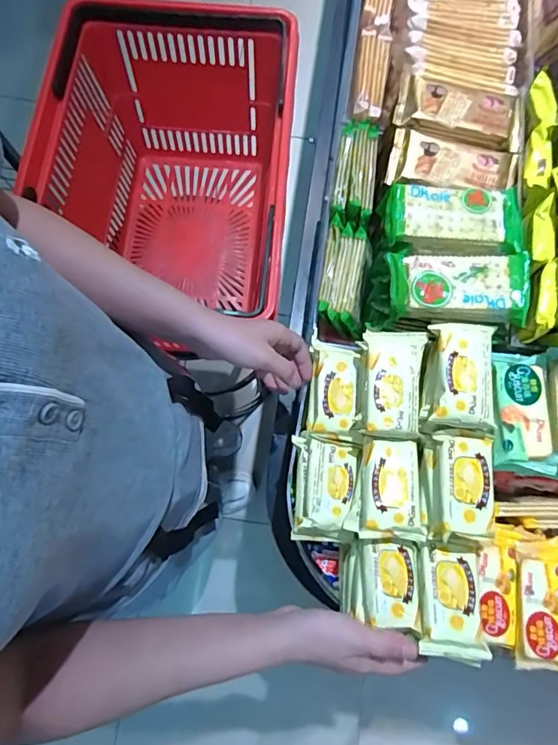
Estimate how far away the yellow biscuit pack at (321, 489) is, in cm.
50.1
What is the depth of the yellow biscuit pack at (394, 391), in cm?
46.8
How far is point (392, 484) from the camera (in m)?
0.447
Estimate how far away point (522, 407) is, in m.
0.454
